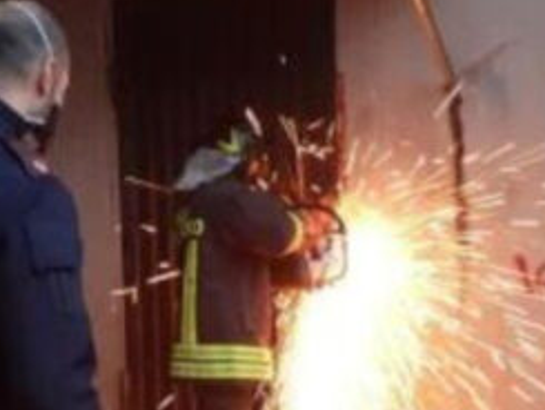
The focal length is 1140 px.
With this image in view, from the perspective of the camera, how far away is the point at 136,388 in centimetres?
577

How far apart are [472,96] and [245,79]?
111 centimetres

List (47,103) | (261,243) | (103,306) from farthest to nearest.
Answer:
1. (103,306)
2. (261,243)
3. (47,103)

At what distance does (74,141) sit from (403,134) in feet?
5.75

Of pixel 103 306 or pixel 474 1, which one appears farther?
pixel 103 306

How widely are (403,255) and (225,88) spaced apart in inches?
46.3

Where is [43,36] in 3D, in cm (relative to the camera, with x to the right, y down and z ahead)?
(-49, -36, 241)

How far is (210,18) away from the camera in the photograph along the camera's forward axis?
549 cm

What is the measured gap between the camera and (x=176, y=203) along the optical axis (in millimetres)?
5599

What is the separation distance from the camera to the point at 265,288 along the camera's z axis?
14.2ft

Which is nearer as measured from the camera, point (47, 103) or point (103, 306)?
point (47, 103)

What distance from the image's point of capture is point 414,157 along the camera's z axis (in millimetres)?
5076

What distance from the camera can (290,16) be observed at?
5332mm

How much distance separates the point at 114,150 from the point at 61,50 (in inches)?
130

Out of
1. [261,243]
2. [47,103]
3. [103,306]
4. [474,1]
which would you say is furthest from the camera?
[103,306]

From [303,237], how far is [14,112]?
201 cm

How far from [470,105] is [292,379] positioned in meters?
1.46

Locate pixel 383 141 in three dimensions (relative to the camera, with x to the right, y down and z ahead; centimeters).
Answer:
(50, -28, 513)

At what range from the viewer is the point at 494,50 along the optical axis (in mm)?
4896

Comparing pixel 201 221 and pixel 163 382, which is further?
pixel 163 382

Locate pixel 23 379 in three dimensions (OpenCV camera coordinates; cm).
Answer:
(-47, 33, 211)

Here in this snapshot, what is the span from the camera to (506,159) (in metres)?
4.92

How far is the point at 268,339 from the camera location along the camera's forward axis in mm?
4295
